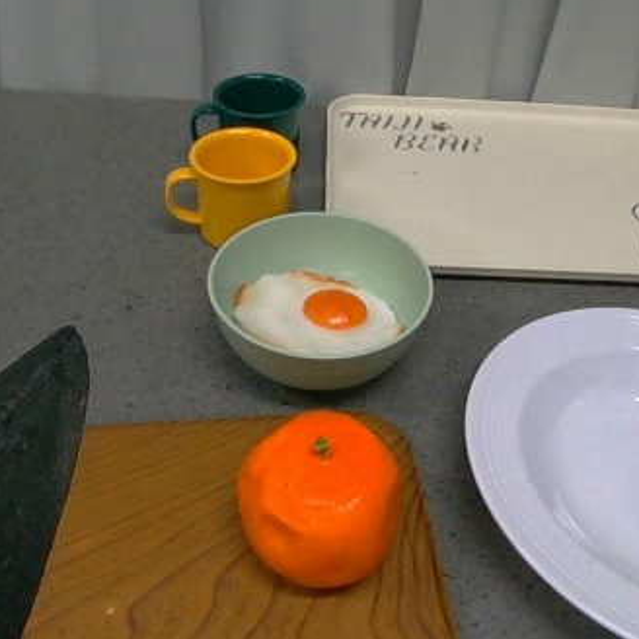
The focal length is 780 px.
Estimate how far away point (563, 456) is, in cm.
42.3
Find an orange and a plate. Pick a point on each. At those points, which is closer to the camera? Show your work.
Orange: at (320, 493), depth ≈ 32.3 cm
Plate: at (604, 437), depth ≈ 43.8 cm
Depths: 32.3 < 43.8
Closer: orange
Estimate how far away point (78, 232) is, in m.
0.58
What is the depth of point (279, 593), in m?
0.34
